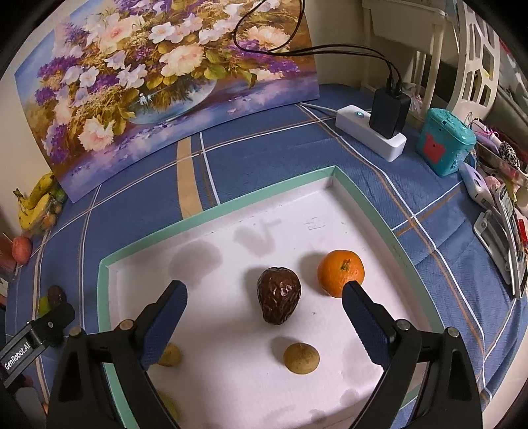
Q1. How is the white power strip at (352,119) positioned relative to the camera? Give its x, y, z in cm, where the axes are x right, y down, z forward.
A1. (13.8, -16.4, 25.8)

